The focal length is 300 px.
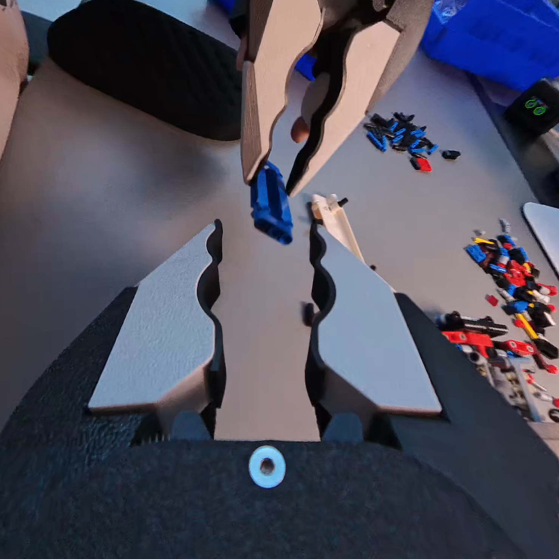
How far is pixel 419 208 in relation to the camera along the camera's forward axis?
0.316 m

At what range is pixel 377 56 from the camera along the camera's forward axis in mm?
152

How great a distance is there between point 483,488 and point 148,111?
29.3 centimetres

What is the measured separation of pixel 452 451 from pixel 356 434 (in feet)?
0.056

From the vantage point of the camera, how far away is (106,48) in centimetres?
22.9

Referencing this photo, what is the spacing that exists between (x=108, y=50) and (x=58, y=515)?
0.308 m

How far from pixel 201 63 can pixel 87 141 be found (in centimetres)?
13.1

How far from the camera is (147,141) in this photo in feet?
0.753

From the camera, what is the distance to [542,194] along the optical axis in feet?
1.401

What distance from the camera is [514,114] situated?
521mm

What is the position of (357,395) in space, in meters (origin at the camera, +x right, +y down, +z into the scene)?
(0.017, 0.024, 0.068)

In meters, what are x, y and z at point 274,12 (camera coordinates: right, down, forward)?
(-0.002, -0.123, 0.129)

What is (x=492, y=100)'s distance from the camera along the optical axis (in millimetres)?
524

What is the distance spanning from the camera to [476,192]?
370 mm

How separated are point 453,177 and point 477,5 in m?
0.313

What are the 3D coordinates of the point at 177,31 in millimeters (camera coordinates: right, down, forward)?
(-99, -242, 270)

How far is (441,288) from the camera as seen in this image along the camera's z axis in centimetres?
27.7
